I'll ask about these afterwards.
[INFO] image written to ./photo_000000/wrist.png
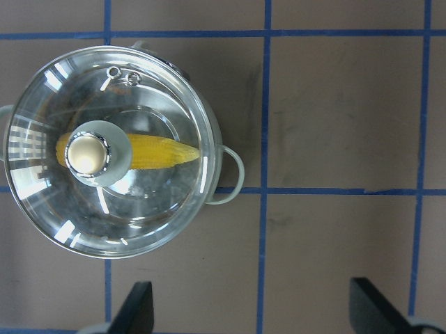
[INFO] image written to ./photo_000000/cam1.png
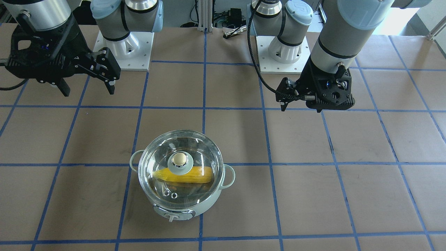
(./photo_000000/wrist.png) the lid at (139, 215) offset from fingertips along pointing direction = 0.260 metres.
